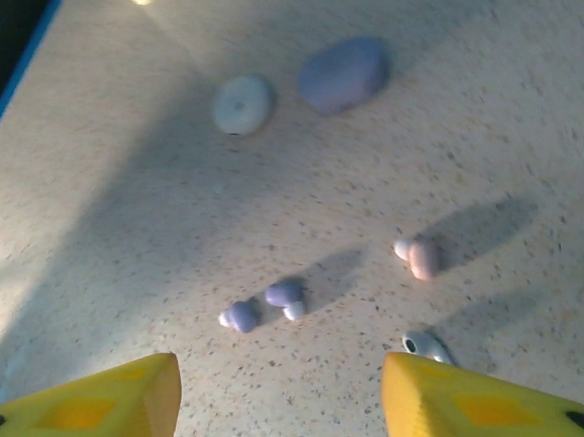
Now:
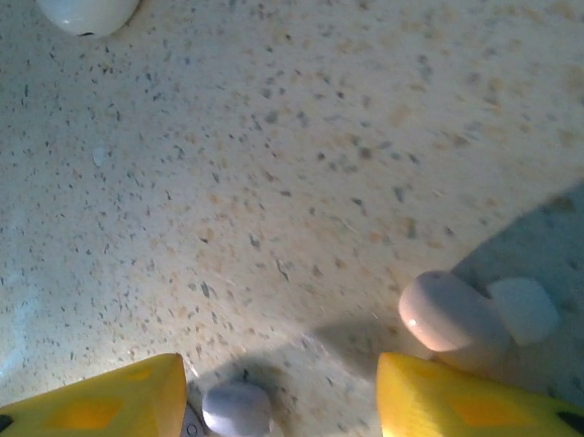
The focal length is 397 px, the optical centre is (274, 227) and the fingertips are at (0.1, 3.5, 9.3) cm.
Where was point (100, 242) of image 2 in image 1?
[207, 231]
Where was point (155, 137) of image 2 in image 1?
[257, 181]
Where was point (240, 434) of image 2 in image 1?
[284, 302]
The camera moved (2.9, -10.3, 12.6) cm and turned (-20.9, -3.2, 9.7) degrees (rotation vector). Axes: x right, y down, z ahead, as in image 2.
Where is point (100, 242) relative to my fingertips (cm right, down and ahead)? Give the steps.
Same point in image 1: (207, 231)
Lens distortion: small
With the camera's turn undone = (207, 231) rotated by (20.9, 3.2, -9.7) degrees = (215, 92)
Shift in y = 92 - 242 = -150 px
Pixels from centre = 92 - 227 = -135 px
Depth = (focal length * move down - pixels from centre * move ahead) / shift = (397 * (-10.3) - (-135) * 12.6) / (-150) = (-4089.1 - (-1701)) / (-150) = -2388.1 / (-150) = 15.9 cm
Right of the camera = (x - centre x) * depth / focal length = (100 - 274) * 15.9 / 397 = -7.0 cm
Down from the camera = (y - centre y) * depth / focal length = (242 - 227) * 15.9 / 397 = 0.6 cm
From the fingertips = (right, down, depth) - fingertips = (-7.0, 0.6, 15.9) - (0.1, 3.5, 9.3) = (-7.1, -2.9, 6.6) cm
Between the fingers? no
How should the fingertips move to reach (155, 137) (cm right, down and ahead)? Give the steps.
Same point in image 1: (257, 181)
Lens distortion: small
With the camera's turn undone = (257, 181) rotated by (20.9, 3.2, -9.7) degrees = (257, 23)
Shift in y = 23 - 137 = -114 px
Pixels from centre = 23 - 227 = -204 px
Depth = (focal length * move down - pixels from centre * move ahead) / shift = (397 * (-10.3) - (-204) * 12.6) / (-114) = (-4089.1 - (-2570.4)) / (-114) = -1518.7 / (-114) = 13.3 cm
Right of the camera = (x - centre x) * depth / focal length = (155 - 274) * 13.3 / 397 = -4.0 cm
Down from the camera = (y - centre y) * depth / focal length = (137 - 227) * 13.3 / 397 = -3.0 cm
From the fingertips = (right, down, depth) - fingertips = (-4.0, -3.0, 13.3) - (0.1, 3.5, 9.3) = (-4.1, -6.5, 4.0) cm
Between the fingers? no
